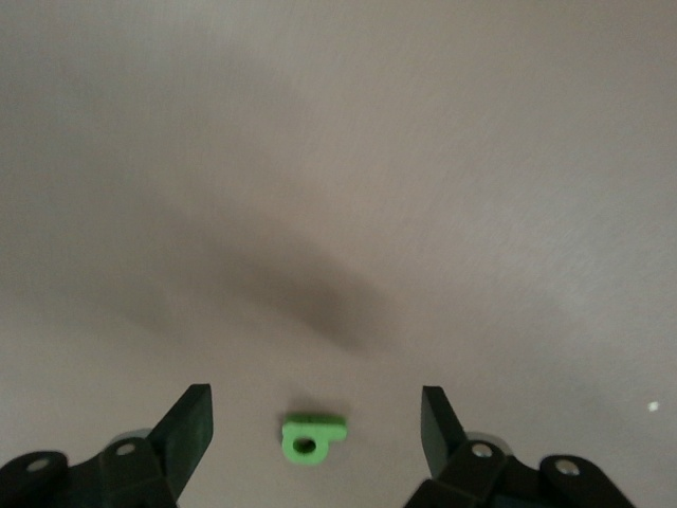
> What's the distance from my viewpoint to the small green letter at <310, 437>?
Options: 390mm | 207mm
207mm
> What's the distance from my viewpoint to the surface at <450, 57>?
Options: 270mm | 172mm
172mm
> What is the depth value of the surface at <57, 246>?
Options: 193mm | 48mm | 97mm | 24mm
193mm
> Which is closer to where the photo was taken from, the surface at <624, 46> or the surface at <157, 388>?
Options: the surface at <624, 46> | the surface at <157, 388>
the surface at <624, 46>
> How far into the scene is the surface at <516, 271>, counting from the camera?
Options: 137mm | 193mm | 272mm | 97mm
193mm
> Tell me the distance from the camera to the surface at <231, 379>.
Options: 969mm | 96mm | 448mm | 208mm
208mm
